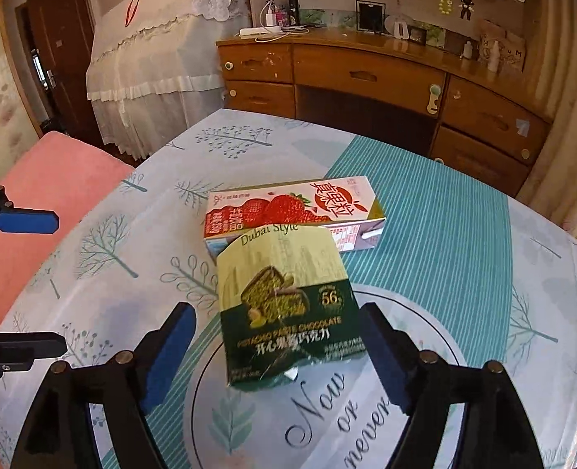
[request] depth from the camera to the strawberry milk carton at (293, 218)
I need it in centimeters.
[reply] 18.1 cm.
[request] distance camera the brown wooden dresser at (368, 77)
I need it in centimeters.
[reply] 63.5 cm.
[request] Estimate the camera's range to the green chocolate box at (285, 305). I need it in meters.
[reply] 0.141 m.
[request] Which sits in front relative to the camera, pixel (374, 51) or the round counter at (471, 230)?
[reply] The round counter at (471, 230).
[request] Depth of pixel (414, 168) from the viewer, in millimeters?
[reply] 280 mm.
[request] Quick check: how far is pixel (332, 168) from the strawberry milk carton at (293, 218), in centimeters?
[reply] 12.8 cm.
